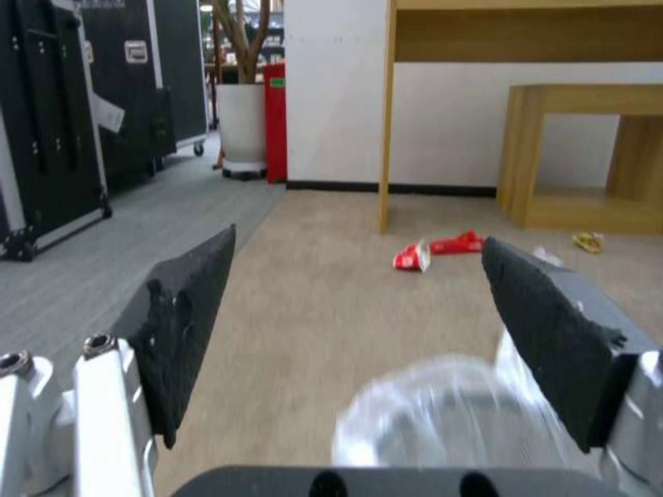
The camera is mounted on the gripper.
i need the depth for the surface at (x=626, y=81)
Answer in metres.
1.780 m.
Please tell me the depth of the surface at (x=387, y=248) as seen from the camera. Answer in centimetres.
133.3 cm.
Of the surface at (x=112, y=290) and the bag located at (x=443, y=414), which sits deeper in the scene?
The surface at (x=112, y=290).
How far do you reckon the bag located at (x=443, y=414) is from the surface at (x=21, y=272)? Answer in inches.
57.1 in.
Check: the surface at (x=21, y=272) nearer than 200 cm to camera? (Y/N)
Y.
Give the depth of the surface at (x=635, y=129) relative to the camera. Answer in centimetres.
158.6 cm.
